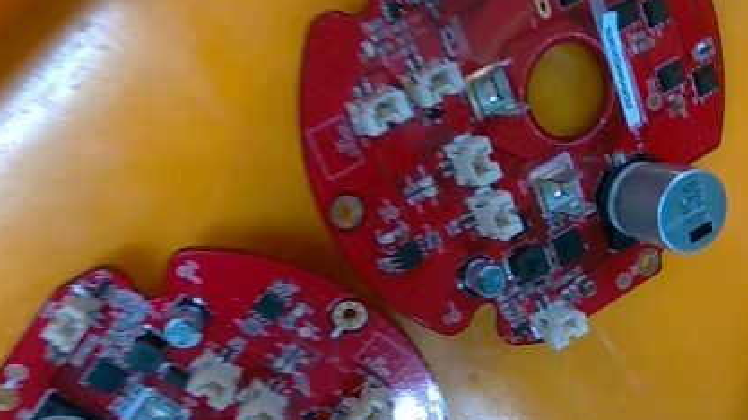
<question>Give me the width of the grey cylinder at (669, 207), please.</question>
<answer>0.014 m</answer>
